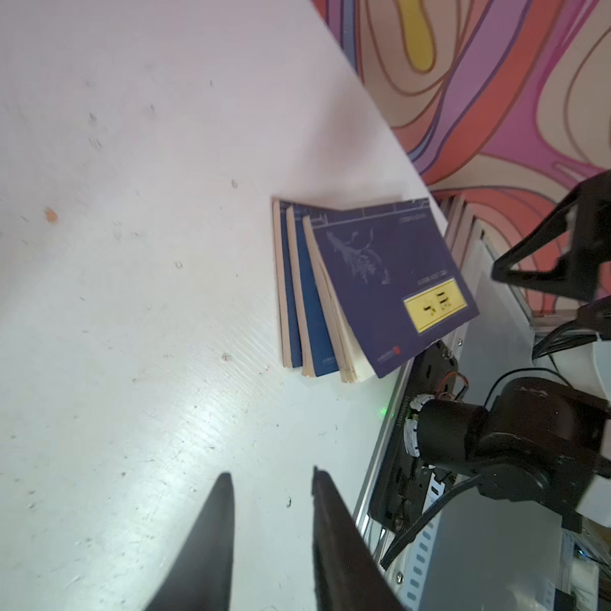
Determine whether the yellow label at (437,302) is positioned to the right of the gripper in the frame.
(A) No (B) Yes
(B) Yes
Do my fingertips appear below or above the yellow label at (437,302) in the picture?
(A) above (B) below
(B) below
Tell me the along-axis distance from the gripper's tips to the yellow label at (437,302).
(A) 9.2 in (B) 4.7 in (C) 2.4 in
(A) 9.2 in
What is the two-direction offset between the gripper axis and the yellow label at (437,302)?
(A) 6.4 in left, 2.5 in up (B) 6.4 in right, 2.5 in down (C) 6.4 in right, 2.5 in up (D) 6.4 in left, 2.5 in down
(B) 6.4 in right, 2.5 in down
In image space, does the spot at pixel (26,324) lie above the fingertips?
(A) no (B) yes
(B) yes
